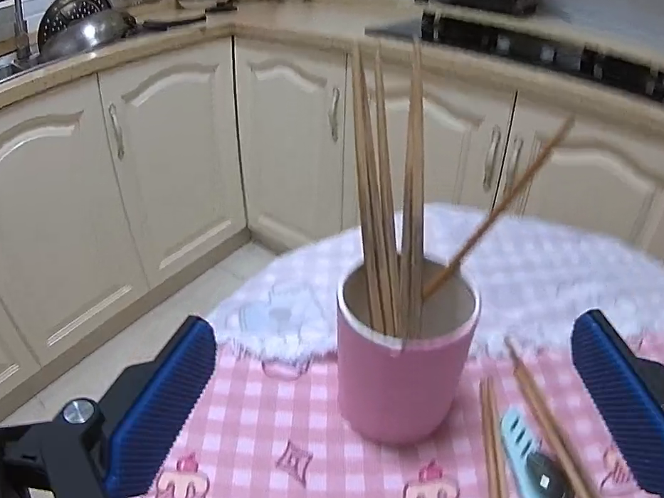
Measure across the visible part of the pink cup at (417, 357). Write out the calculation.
Actual size: about 7.1 cm
Edge pixels: (338, 350), (464, 362)
Apparent size = sqrt((464 - 338)^2 + (362 - 350)^2) = 127 px
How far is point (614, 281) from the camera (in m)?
0.414
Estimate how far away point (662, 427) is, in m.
0.062
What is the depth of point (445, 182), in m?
0.995
